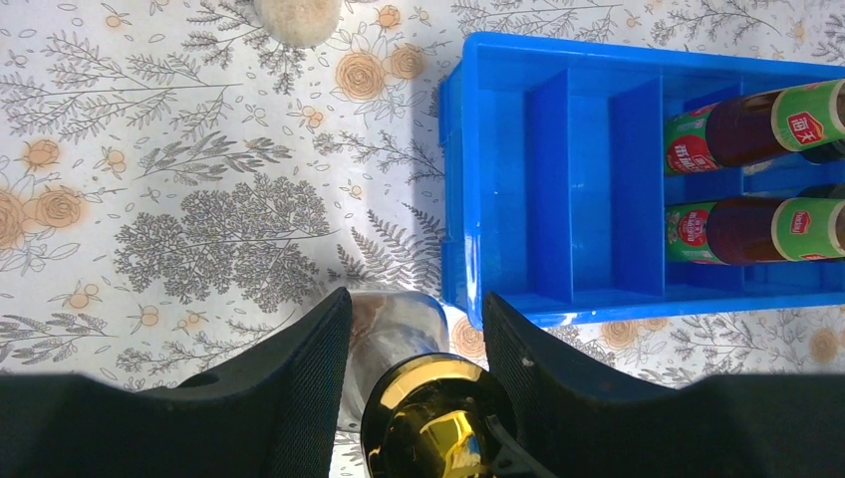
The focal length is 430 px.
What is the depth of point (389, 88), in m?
0.35
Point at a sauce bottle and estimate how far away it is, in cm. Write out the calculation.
Pixel: (743, 129)
Endpoints: (750, 96), (762, 160)
Size in pixels = √((762 - 750)² + (160 - 96)²) = 65 px
Physical size ≈ 4.5 cm
Depth = focal length · physical size / size in pixels = 430 · 4.5 / 65 = 29.8 cm
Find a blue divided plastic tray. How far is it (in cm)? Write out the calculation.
Pixel: (558, 105)
Endpoints: (642, 49), (642, 317)
Size in pixels = 317 - 49 = 268 px
Physical size ≈ 19.4 cm
Depth = focal length · physical size / size in pixels = 430 · 19.4 / 268 = 31.1 cm
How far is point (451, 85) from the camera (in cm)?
33.3
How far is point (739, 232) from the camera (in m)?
0.30
